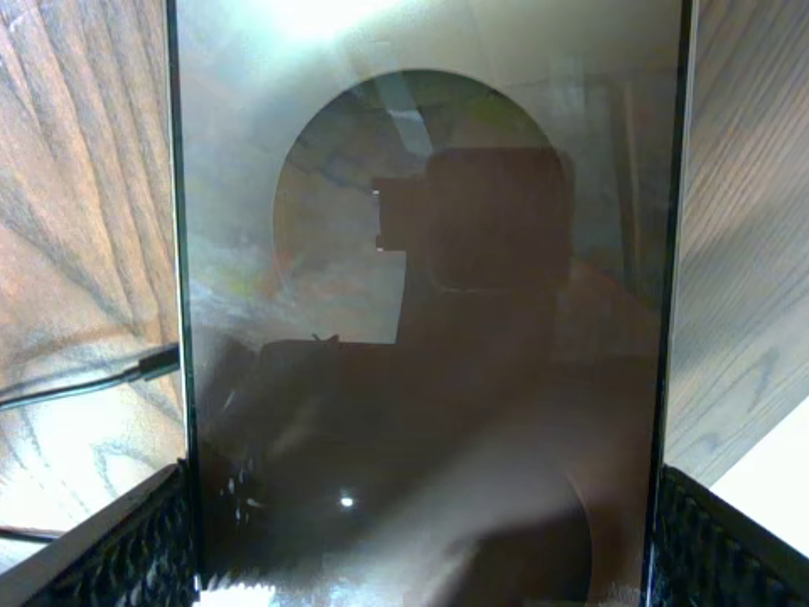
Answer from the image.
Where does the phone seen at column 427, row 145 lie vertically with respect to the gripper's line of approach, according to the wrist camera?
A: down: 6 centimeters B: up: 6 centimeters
B

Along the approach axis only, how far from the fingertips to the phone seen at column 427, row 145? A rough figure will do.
2 centimeters

